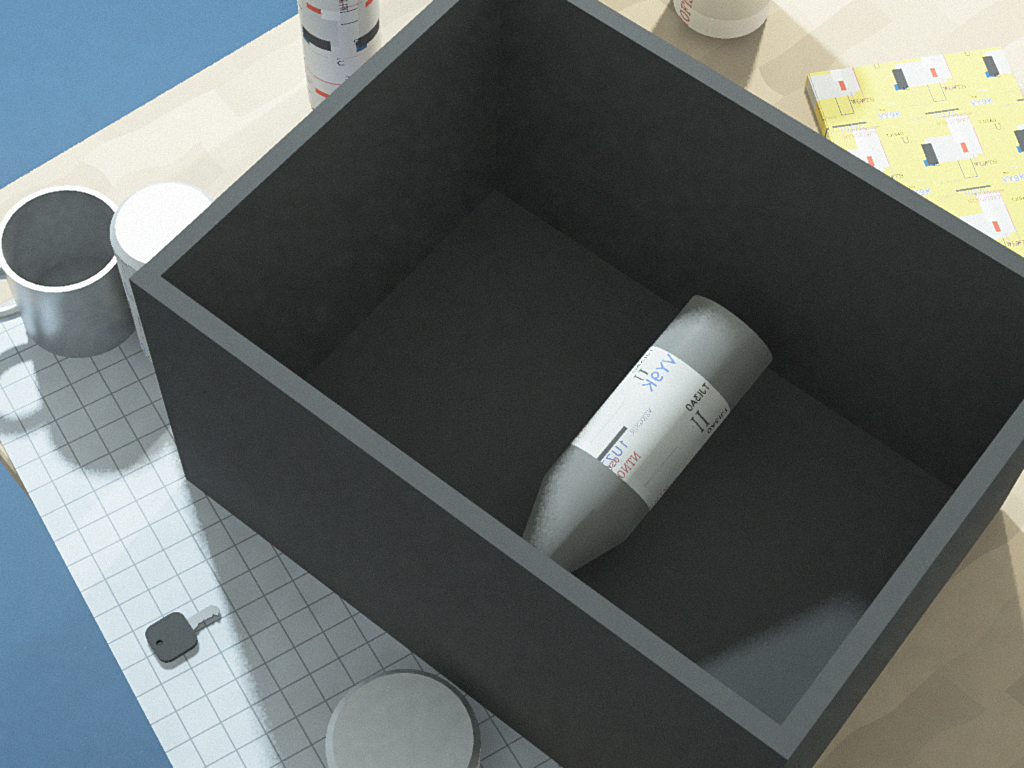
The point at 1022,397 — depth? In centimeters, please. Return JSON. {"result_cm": 99.1}
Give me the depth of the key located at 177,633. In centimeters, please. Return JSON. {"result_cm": 103.9}
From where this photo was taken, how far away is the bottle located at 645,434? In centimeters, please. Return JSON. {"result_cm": 102.0}
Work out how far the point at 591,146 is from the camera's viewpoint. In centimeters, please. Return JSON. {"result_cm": 109.4}
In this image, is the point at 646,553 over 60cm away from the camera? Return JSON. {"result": true}
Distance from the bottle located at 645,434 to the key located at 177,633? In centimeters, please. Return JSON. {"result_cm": 29.4}
